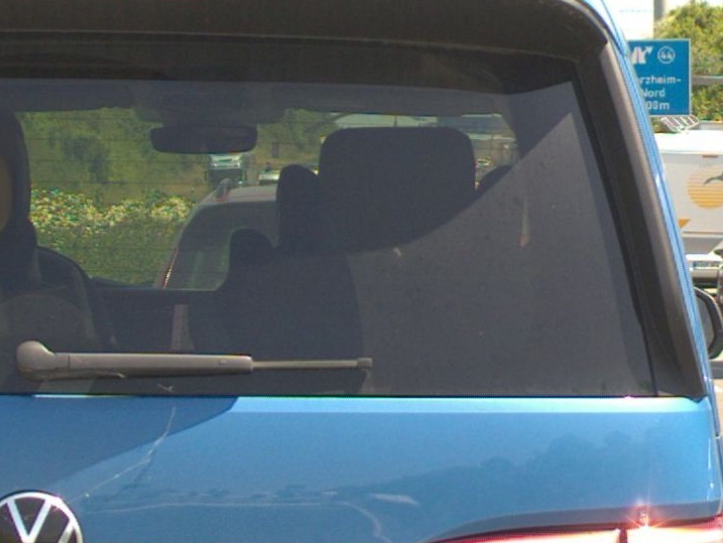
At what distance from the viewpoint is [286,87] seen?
4.19m

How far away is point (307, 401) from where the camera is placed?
4.16 metres

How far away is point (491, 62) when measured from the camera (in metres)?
4.15

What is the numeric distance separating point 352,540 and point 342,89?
0.56 meters

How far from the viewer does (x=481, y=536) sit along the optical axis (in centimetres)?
409

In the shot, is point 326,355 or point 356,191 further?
point 326,355

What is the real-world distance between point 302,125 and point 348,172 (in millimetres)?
103

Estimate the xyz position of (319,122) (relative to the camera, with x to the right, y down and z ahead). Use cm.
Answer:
(-5, -18, 421)

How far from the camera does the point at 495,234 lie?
4.20 m

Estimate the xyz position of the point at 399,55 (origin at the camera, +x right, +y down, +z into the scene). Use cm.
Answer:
(5, -27, 420)

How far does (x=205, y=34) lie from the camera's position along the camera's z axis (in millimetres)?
4166

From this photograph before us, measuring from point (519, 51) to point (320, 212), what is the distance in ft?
1.04

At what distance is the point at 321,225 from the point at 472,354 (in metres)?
0.25

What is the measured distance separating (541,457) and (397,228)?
39 cm

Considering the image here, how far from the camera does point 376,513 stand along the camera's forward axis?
4.13 meters

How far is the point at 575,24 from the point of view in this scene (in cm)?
417

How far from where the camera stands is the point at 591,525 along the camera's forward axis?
13.6ft

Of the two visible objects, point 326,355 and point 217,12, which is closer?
point 217,12

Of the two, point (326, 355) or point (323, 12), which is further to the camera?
point (326, 355)

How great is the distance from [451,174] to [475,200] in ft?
0.15

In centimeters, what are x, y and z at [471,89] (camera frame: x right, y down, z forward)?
(14, -22, 419)
